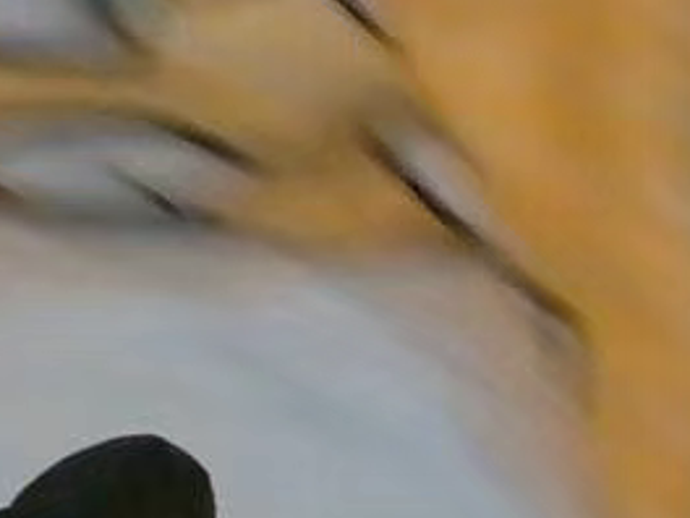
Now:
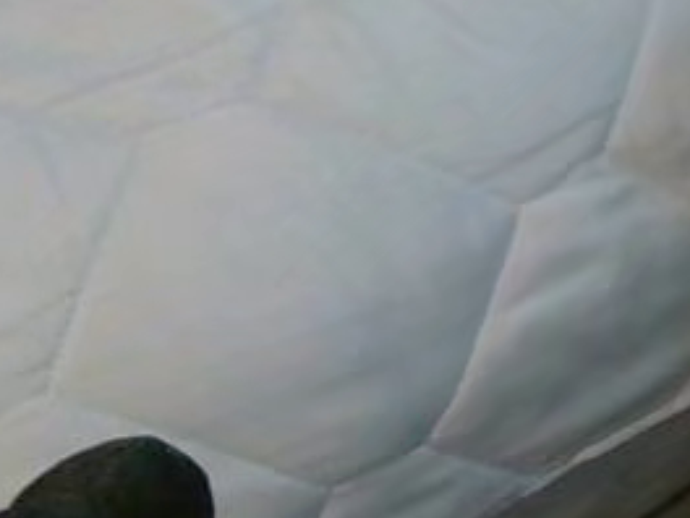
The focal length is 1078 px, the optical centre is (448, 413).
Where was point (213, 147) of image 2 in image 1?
out of view
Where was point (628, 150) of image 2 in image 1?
out of view
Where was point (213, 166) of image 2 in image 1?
out of view
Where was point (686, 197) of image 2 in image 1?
out of view
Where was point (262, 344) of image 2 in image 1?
out of view
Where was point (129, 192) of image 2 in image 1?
out of view
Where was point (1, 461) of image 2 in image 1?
out of view
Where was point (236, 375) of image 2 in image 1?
out of view
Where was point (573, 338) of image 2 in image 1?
out of view
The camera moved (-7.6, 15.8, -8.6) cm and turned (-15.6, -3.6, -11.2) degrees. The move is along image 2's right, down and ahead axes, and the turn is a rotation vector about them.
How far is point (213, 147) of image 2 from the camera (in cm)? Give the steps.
Same point in image 1: out of view, so can't triangulate
Depth by eye ~ 32.7 cm
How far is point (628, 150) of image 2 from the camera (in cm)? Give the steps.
Same point in image 1: out of view, so can't triangulate
Depth by eye ~ 35.1 cm
